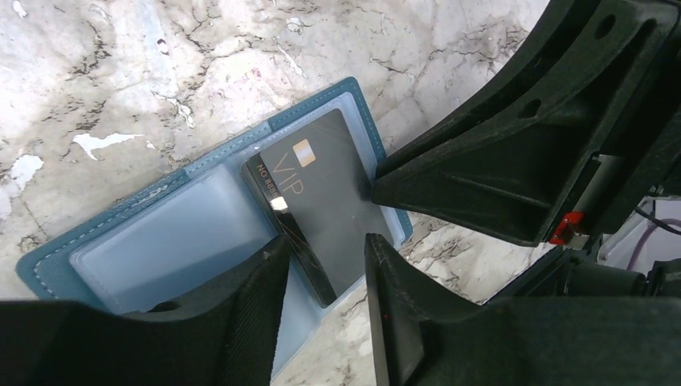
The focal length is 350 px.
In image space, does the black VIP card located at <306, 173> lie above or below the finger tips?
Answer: above
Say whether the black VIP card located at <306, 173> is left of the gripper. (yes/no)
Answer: yes
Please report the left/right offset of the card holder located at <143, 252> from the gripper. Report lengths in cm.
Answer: 6.7 cm to the left
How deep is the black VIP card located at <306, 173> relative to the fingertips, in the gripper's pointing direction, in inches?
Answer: approx. 1.3 in
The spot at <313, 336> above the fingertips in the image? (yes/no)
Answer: no
